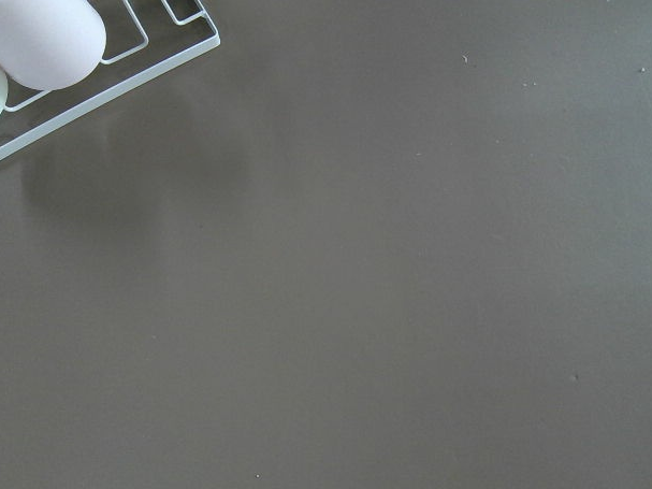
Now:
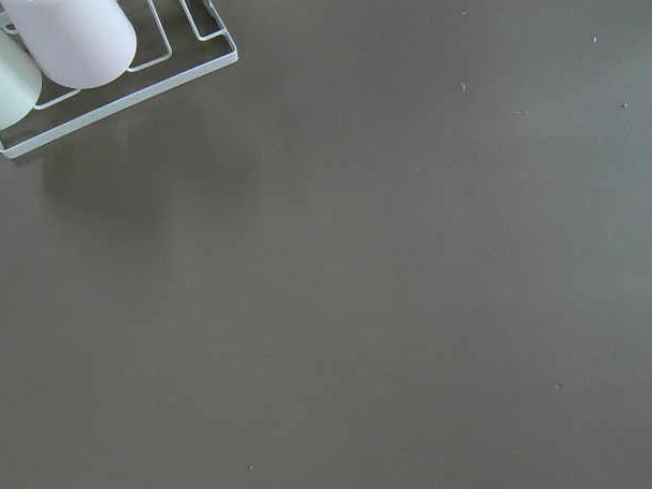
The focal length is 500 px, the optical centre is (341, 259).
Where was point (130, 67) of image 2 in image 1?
[104, 59]
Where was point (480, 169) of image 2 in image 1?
[486, 149]
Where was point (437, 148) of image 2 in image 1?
[439, 129]
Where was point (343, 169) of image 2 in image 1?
[338, 157]
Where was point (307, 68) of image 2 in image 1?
[295, 48]
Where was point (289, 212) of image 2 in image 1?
[283, 206]
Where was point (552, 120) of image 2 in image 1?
[563, 91]
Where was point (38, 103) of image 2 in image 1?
[8, 105]
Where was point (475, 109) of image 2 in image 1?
[478, 83]
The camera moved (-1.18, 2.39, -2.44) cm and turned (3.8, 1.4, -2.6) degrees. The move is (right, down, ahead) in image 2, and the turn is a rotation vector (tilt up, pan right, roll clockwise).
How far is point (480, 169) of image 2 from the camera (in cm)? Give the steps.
Same point in image 1: (486, 149)
Lens distortion: small
Without the rotation = (486, 149) rotated by (-3.8, -1.4, 2.6) degrees = (475, 190)
Disparity in y = 190 - 169 = 21 px
Pixels from centre = 190 - 259 = -69 px
Depth = (focal length * move down - pixels from centre * move ahead) / disparity = (500 * 2.39 - (-69) * (-2.44)) / 21 = (1195 - 168.36) / 21 = 1026.64 / 21 = 48.9 cm
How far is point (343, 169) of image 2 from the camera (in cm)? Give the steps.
Same point in image 1: (338, 157)
Lens distortion: small
Without the rotation = (338, 157) rotated by (-3.8, -1.4, 2.6) degrees = (330, 191)
Disparity in y = 191 - 169 = 22 px
Pixels from centre = 191 - 259 = -68 px
Depth = (focal length * move down - pixels from centre * move ahead) / disparity = (500 * 2.39 - (-68) * (-2.44)) / 22 = (1195 - 165.92) / 22 = 1029.08 / 22 = 46.8 cm
